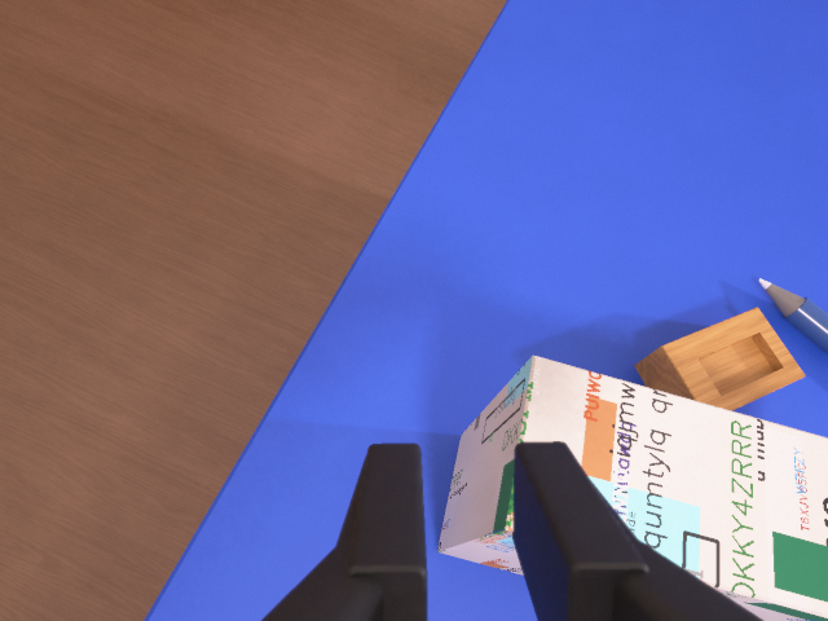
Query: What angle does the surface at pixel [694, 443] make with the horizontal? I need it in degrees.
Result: 0
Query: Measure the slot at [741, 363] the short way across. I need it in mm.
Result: 19
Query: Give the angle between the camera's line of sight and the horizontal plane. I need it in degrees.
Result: 63
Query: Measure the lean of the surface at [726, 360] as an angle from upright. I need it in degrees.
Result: 90
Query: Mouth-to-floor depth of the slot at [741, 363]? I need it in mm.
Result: 6
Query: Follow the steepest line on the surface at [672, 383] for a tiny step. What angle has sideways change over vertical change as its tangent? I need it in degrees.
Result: 0
